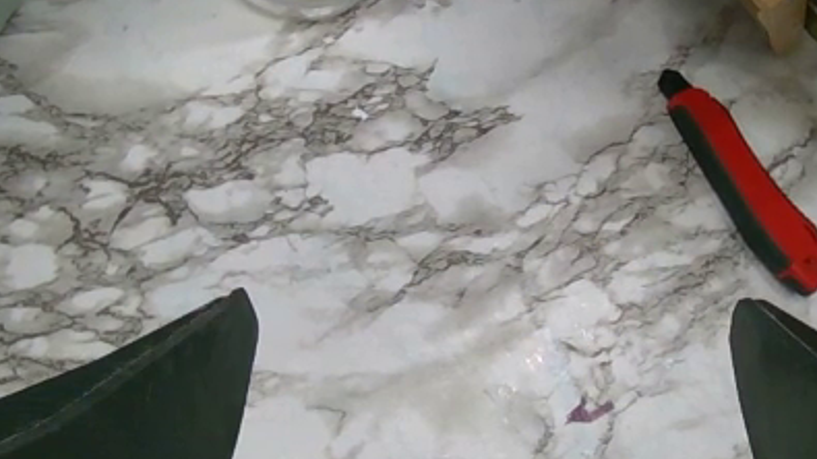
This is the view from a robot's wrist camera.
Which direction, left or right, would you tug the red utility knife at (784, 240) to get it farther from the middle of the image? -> right
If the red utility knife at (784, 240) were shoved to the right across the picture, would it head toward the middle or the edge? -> the edge
